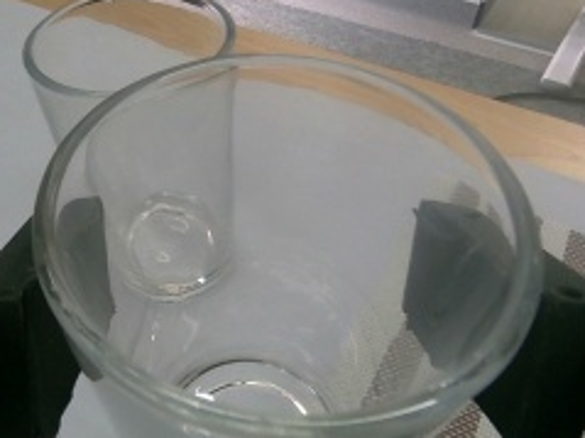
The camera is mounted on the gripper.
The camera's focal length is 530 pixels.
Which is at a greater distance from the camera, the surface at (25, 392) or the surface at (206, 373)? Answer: surface at (206, 373)
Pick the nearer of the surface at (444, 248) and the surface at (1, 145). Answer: surface at (444, 248)
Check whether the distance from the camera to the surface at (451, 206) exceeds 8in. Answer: no
